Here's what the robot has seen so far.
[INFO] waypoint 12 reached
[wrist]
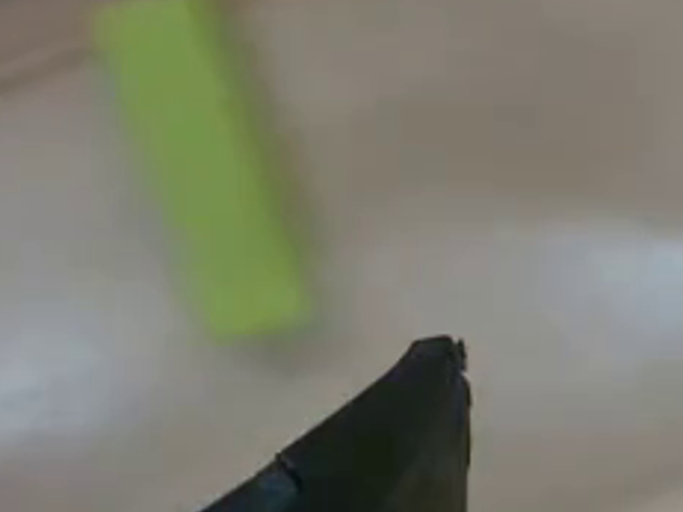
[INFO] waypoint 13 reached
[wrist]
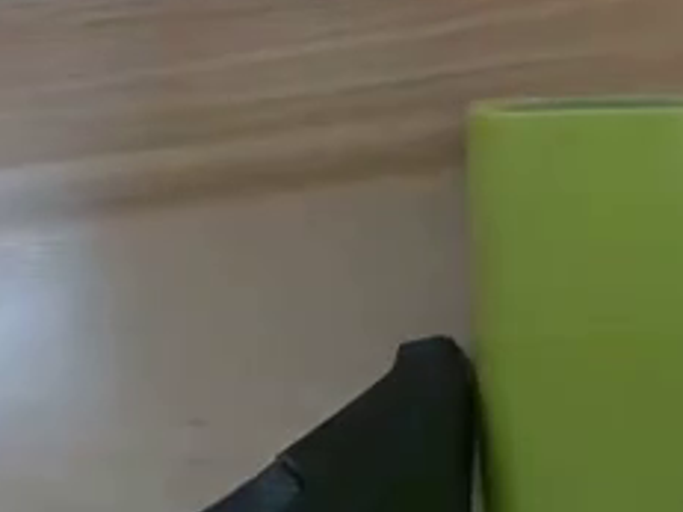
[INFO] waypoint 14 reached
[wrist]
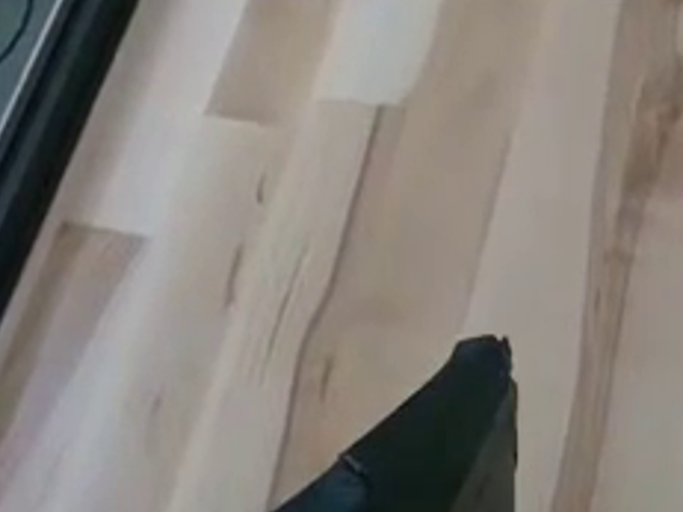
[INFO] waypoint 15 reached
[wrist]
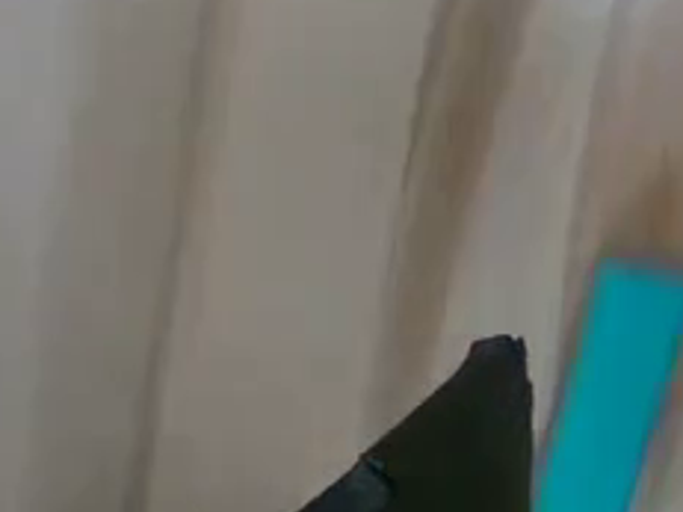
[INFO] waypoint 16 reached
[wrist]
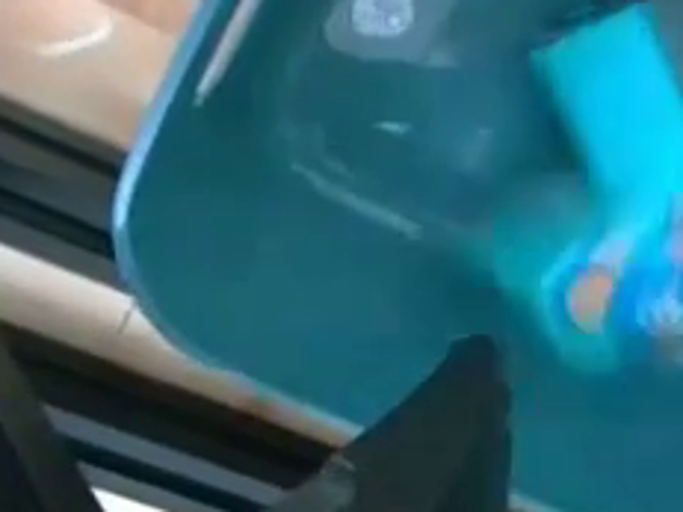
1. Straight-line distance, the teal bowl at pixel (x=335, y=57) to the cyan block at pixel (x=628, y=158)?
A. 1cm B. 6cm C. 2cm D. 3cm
B
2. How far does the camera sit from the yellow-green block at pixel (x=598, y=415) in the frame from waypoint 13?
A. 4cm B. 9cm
B
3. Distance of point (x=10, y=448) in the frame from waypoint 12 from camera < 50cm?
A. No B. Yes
B
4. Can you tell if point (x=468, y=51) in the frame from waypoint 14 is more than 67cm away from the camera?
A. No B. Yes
A
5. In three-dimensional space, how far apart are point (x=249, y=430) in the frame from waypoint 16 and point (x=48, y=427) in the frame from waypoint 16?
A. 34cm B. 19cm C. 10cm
C
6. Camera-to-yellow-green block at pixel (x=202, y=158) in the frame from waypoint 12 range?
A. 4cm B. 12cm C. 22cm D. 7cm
C
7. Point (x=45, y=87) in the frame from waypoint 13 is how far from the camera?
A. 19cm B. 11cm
B
